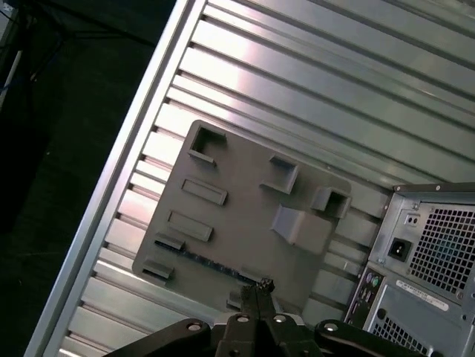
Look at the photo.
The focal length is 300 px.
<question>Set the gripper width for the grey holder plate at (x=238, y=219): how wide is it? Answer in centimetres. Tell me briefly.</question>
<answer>The grey holder plate at (x=238, y=219) is approximately 21.3 centimeters in width.</answer>
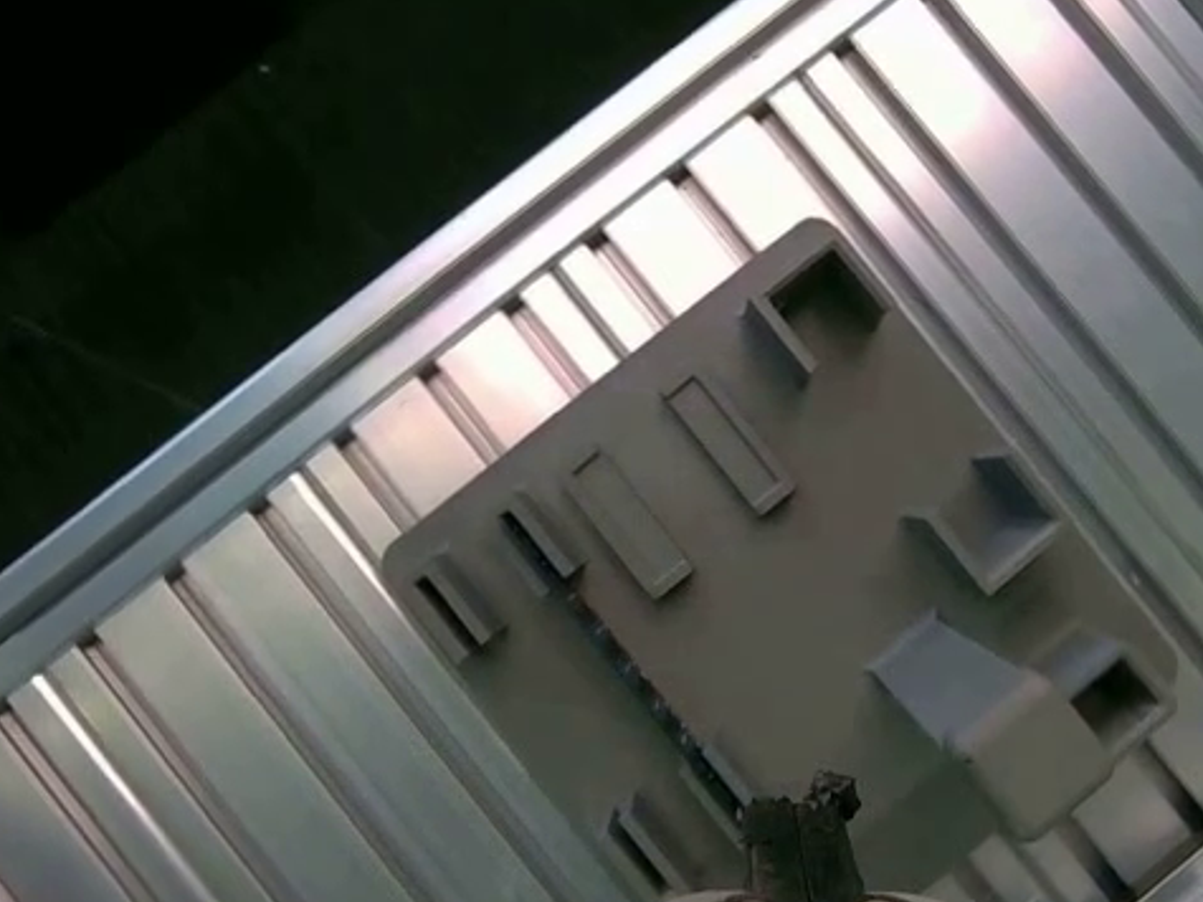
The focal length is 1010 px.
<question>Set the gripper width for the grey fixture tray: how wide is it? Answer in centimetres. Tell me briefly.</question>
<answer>The grey fixture tray is approximately 20.2 centimeters in width.</answer>
